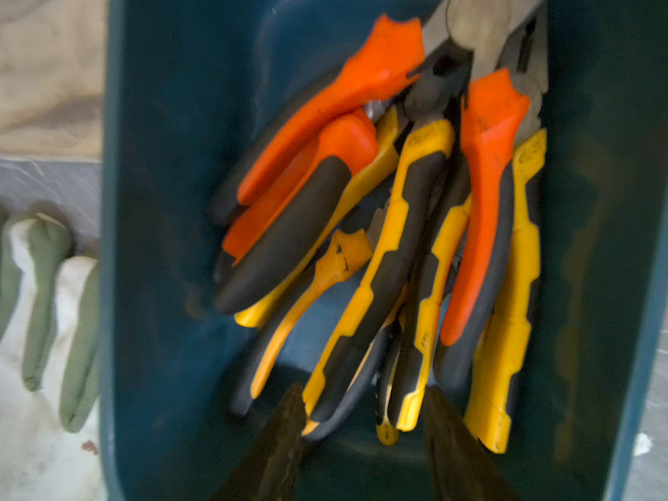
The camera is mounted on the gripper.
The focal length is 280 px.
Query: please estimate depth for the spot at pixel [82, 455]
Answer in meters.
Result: Maybe 0.182 m.
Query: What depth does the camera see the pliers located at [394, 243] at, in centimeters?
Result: Depth: 10.0 cm.
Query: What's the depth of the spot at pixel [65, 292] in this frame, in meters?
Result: Maybe 0.165 m.
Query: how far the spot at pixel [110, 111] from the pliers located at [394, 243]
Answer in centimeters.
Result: My estimate is 9.8 cm.
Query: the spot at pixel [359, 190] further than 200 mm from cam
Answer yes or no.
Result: No
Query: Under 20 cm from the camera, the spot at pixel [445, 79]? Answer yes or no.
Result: Yes
